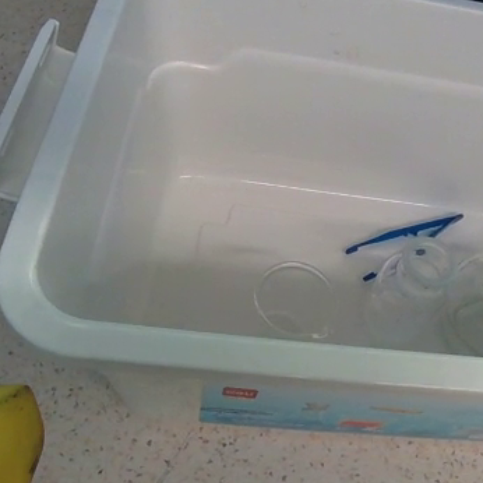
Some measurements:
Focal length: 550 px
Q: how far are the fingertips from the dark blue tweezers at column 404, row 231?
It's 341 millimeters.

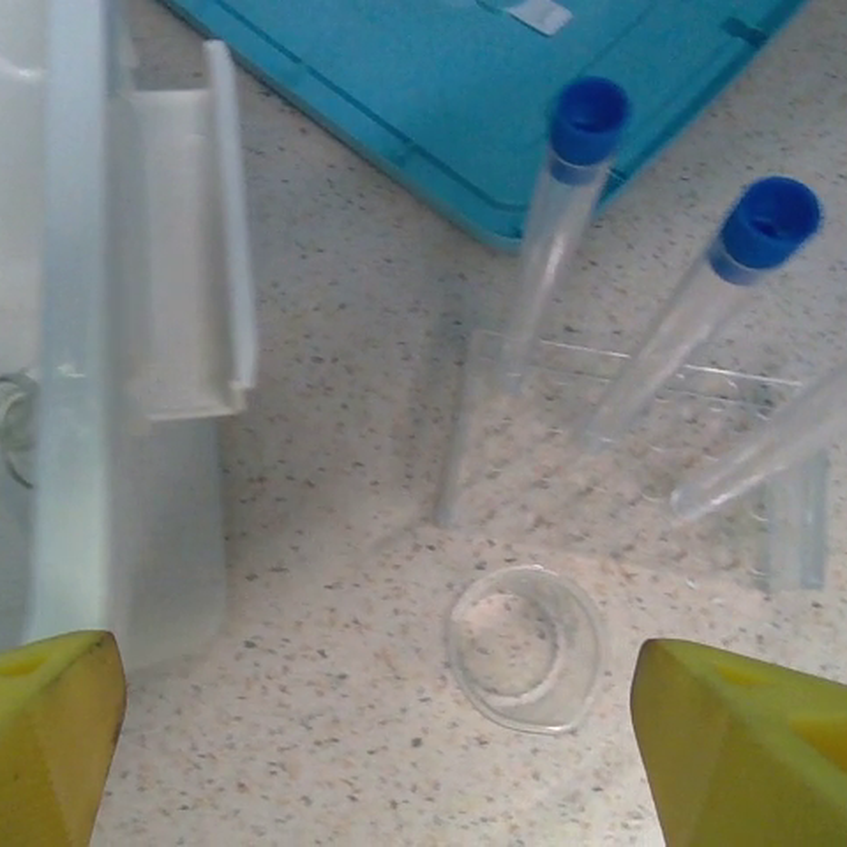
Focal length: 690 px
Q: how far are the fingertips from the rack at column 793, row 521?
It's 243 millimeters.

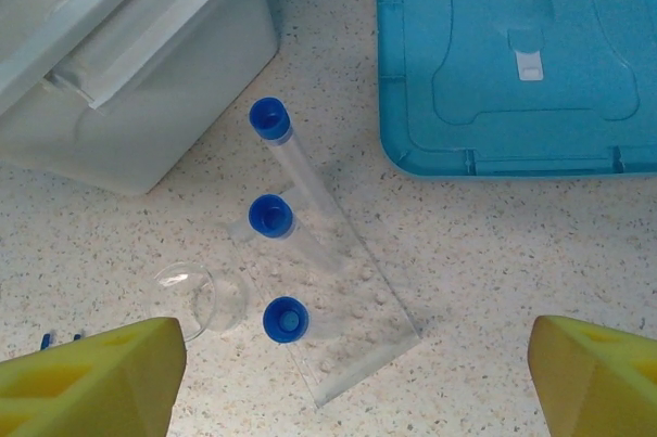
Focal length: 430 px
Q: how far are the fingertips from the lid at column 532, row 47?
It's 329 millimeters.

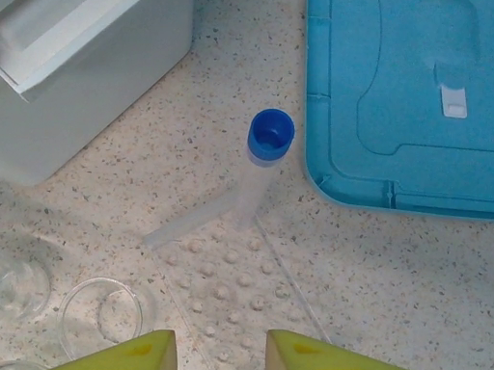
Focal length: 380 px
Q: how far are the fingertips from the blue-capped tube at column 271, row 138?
It's 71 millimeters.

